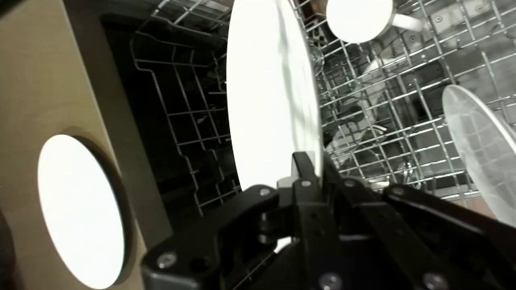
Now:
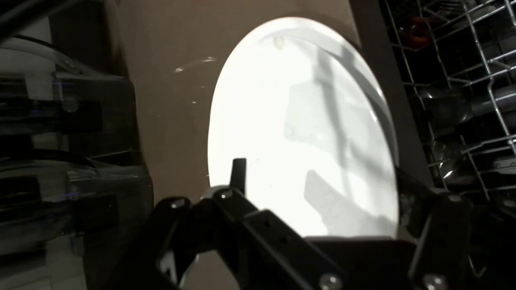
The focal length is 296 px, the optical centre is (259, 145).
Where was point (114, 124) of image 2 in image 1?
out of view
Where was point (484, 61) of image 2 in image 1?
hidden
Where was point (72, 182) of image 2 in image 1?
out of view
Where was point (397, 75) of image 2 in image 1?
[147, 171]
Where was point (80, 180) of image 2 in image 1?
out of view
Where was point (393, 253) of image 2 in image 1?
on the gripper
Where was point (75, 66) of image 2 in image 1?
out of view
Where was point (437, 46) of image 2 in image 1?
hidden
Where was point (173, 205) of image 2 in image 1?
on the gripper
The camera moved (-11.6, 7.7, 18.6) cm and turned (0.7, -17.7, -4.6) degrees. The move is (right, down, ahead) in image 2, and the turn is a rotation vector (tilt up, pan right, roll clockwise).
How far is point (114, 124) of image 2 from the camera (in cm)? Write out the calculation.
In image 1: out of view, so can't triangulate
Depth by eye ~ 56.5 cm
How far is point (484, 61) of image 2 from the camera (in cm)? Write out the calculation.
In image 1: hidden, so can't triangulate
Depth by eye ~ 39.3 cm
